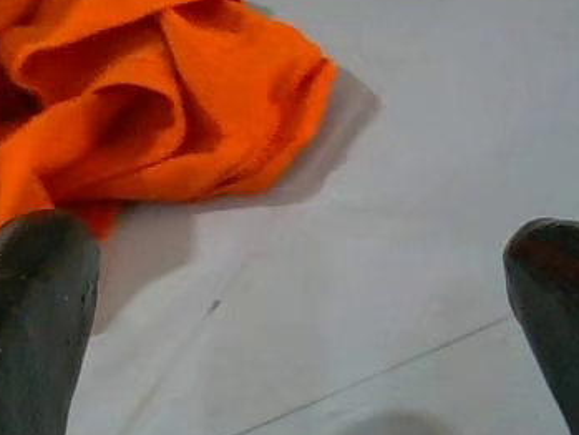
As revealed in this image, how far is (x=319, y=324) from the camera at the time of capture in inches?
6.39

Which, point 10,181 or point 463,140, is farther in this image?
point 463,140

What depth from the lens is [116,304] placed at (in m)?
0.166

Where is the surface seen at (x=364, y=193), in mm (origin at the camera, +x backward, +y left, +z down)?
(-202, -22, -7)

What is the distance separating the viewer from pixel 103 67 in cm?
19.7

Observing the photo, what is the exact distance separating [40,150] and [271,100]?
0.074 meters

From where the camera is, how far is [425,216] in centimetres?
19.4

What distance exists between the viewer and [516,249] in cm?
10.2

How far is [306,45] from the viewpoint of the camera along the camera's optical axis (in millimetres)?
233

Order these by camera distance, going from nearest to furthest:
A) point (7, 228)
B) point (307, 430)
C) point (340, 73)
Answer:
point (7, 228), point (307, 430), point (340, 73)

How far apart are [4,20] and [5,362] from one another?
0.167 meters

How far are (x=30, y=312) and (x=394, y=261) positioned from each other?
120mm

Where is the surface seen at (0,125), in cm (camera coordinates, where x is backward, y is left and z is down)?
(-18.6, 8.0, -2.6)

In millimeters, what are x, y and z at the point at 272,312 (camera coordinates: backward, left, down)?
(-165, 4, 24)

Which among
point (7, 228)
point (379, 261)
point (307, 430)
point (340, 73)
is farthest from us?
point (340, 73)

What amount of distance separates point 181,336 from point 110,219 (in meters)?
0.046

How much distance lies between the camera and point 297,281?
17.4cm

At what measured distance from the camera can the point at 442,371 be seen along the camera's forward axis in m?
0.150

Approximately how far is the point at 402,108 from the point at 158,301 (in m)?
0.120

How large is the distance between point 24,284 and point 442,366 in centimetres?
10.3

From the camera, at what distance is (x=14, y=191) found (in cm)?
16.8

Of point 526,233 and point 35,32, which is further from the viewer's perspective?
point 35,32

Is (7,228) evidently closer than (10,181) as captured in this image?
Yes
